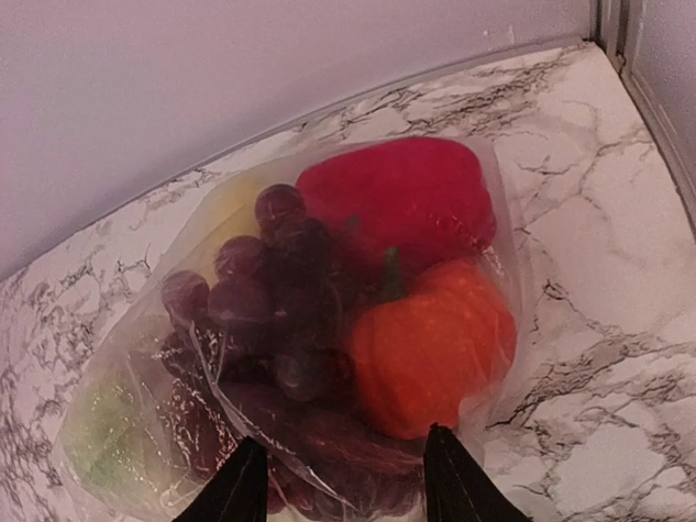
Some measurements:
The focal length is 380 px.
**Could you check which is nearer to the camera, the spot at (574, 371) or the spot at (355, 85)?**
The spot at (574, 371).

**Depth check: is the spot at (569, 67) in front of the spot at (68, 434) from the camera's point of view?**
No.

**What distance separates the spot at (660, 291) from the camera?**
5.8 inches.

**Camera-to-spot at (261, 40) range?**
9.3 inches.

